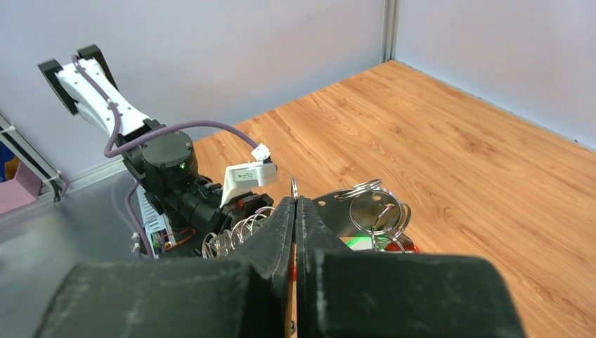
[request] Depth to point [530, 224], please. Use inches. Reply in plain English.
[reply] Along the camera's viewing axis, point [530, 224] is 19.7 inches out.
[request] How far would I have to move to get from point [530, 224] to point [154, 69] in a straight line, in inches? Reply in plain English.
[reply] As the crow flies, point [530, 224] to point [154, 69] is 32.0 inches.
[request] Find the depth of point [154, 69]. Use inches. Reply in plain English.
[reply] Point [154, 69] appears at a camera distance of 27.4 inches.
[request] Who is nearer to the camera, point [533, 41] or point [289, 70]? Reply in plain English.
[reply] In this photo, of point [533, 41] and point [289, 70], the one closer to the camera is point [533, 41].
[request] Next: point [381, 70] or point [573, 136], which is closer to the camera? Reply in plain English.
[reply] Measured from the camera, the closer of point [381, 70] and point [573, 136] is point [573, 136].
